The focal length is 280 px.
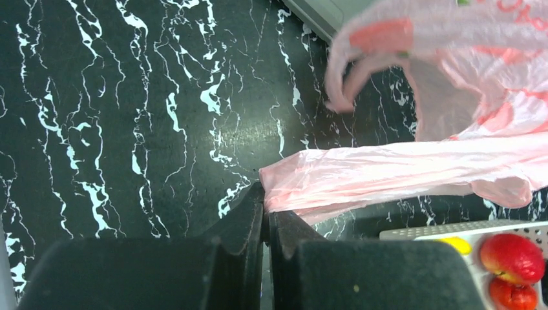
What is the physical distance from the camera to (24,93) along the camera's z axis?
1.070 feet

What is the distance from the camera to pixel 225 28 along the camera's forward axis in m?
0.396

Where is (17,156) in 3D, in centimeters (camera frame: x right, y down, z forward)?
(-29.3, -0.1, 32.1)

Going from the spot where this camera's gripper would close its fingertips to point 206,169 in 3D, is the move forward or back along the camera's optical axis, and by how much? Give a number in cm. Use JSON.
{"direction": "forward", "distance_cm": 22.8}

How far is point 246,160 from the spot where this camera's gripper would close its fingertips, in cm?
24.5

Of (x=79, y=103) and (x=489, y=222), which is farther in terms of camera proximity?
(x=489, y=222)

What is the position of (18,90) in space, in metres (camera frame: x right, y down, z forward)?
(-0.295, -0.080, 0.325)

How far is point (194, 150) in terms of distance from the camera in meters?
0.375

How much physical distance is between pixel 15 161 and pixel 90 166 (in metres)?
0.078

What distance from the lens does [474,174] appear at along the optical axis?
133 millimetres

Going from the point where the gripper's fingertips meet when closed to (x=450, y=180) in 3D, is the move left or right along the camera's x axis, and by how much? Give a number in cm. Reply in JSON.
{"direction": "right", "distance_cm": 8.9}

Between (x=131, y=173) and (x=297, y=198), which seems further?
(x=131, y=173)

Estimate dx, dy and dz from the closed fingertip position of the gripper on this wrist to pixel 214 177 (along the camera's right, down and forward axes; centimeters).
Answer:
(-7.2, 0.9, 23.0)

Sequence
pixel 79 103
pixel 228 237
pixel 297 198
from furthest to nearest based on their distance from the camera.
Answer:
pixel 79 103, pixel 297 198, pixel 228 237

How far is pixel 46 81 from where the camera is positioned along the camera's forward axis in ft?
1.091

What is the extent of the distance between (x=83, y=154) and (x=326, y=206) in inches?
13.22

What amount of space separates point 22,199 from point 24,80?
0.140 meters

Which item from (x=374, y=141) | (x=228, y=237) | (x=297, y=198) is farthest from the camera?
(x=374, y=141)

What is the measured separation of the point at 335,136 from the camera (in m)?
0.432

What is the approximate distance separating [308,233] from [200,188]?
0.309m

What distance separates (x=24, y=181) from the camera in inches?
12.64

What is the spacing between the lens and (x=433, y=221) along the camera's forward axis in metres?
0.472

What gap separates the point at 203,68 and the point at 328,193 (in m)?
0.321

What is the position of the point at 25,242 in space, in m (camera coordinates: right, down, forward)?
(-0.281, 0.098, 0.318)

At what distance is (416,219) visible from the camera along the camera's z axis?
1.519 feet

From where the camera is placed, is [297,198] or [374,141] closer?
[297,198]

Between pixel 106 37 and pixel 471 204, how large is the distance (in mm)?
635
